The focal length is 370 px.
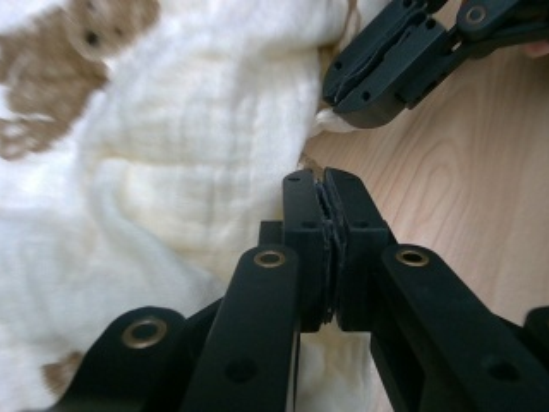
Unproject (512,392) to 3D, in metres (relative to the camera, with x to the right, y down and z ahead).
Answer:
(0.029, 0.023, 0.044)

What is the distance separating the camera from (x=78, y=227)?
13.2 centimetres

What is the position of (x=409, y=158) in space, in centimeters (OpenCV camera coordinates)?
(5.8, -2.0, 15.7)

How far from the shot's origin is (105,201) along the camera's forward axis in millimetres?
131

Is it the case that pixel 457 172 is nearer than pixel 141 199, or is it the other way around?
pixel 141 199

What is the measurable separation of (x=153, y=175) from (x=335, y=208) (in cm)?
7.0

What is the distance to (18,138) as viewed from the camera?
0.143 metres

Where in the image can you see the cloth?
(57, 52)

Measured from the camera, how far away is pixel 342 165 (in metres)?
0.152

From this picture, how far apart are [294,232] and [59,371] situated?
3.48 inches

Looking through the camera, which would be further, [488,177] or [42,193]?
[488,177]

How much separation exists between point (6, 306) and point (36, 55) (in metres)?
0.100

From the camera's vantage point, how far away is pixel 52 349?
0.116 meters

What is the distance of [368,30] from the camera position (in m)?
0.118

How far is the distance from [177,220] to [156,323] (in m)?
0.070

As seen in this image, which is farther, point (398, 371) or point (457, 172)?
point (457, 172)

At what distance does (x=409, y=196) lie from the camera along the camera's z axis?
14.9 cm

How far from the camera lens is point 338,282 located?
8.2 centimetres
